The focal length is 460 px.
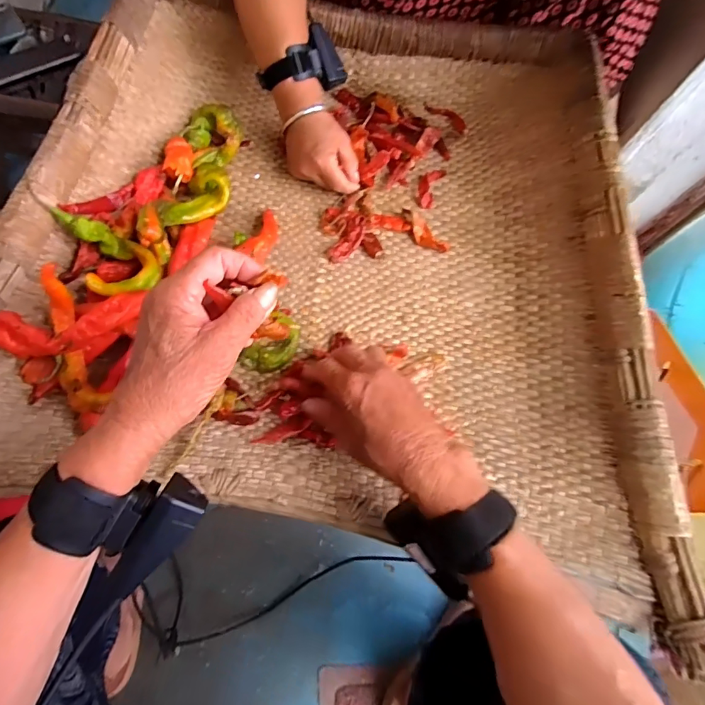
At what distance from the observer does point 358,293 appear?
51.0 cm

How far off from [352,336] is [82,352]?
0.262 meters

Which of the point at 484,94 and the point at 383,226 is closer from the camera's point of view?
the point at 383,226

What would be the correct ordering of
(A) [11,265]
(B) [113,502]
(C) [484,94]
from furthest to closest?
1. (C) [484,94]
2. (A) [11,265]
3. (B) [113,502]

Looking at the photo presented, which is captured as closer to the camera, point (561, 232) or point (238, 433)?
point (238, 433)

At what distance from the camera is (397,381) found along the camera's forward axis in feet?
1.254

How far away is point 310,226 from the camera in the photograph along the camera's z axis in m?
0.532

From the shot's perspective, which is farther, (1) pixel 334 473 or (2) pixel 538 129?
(2) pixel 538 129

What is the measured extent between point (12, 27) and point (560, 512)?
3.315 ft

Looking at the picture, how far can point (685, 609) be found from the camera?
0.414 meters

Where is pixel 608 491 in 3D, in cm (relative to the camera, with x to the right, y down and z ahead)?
(22.3, 11.9, 45.8)

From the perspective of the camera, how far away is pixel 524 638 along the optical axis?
0.303 meters

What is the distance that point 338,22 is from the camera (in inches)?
20.77

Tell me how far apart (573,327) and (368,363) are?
249 millimetres

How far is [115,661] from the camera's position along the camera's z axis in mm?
616

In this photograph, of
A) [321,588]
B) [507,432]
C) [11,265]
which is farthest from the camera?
[321,588]

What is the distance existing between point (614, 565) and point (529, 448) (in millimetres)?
106

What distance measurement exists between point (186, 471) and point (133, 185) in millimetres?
312

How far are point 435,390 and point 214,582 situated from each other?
485 mm

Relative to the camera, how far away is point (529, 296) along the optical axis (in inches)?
21.03

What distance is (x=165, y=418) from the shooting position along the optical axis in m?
0.244

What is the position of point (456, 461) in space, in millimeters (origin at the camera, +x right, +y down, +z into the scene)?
(70, 74, 346)

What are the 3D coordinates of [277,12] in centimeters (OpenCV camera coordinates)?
(-8.6, -38.2, 46.7)
